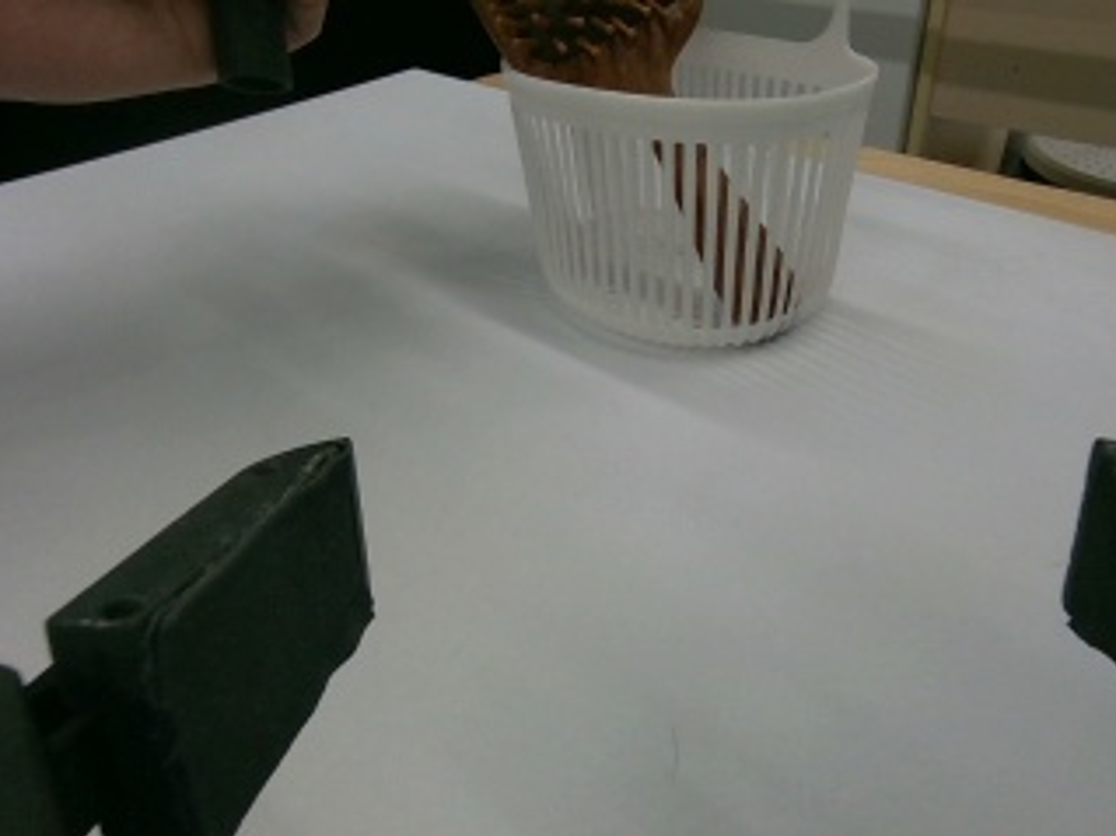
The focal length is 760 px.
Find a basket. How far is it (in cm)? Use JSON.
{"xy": [690, 183], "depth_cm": 24.9}
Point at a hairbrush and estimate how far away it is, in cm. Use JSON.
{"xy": [603, 43], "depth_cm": 27.2}
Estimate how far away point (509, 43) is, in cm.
27.7
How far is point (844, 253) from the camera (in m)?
0.357
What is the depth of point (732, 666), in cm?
18.7
